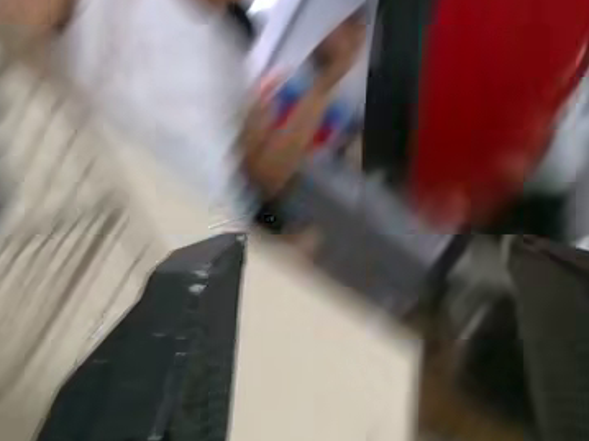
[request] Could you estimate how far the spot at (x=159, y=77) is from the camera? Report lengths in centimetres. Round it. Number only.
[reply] 102
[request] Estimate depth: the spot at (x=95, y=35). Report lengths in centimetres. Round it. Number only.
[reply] 100
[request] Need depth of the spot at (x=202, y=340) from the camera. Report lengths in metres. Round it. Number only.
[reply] 0.07
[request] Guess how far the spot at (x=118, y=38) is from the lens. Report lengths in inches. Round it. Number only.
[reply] 40
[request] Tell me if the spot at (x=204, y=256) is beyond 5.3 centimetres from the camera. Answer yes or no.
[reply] yes
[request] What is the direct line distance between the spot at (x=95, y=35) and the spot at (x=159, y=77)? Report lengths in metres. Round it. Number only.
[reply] 0.11
